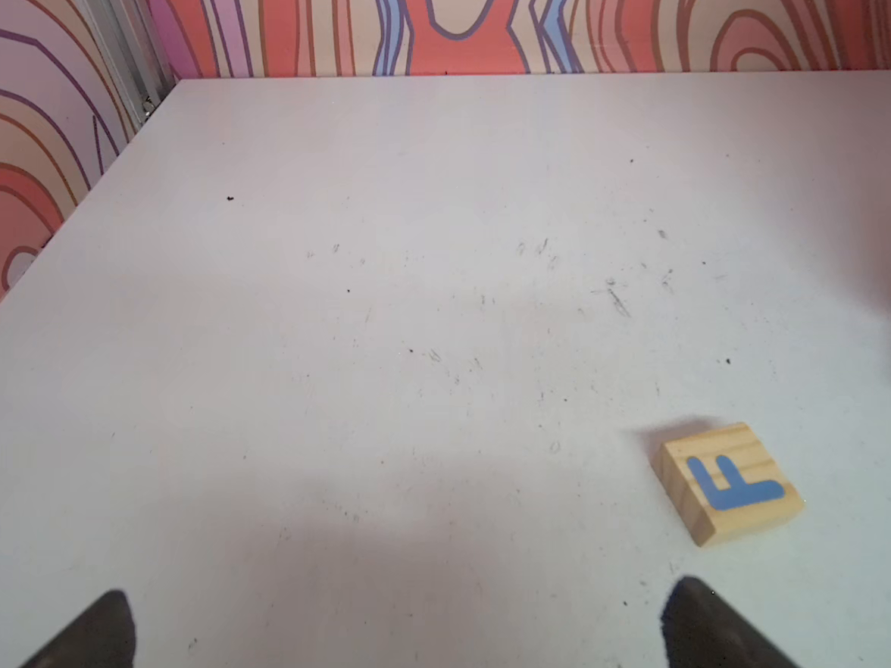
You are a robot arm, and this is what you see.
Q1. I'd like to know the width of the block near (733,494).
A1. 3.3 cm.

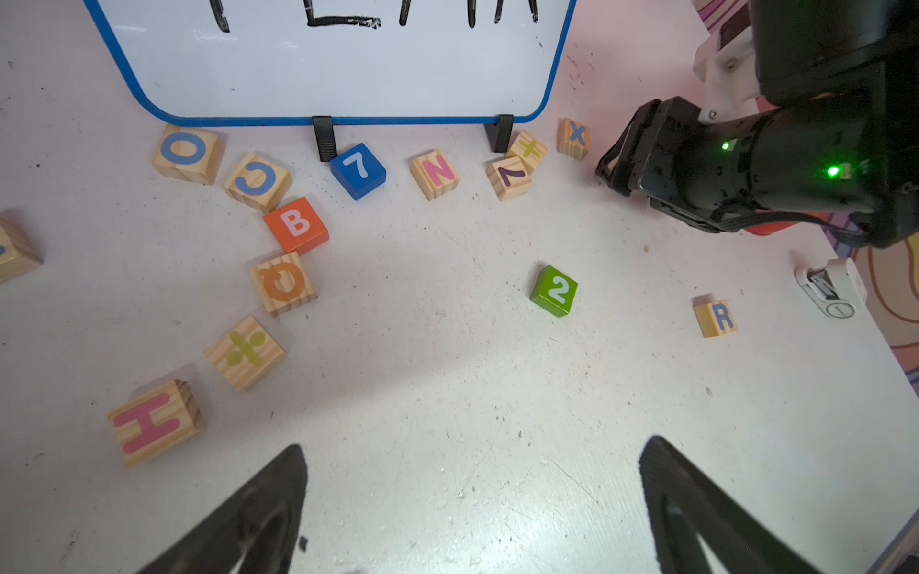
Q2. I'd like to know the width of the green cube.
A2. 3.3 cm.

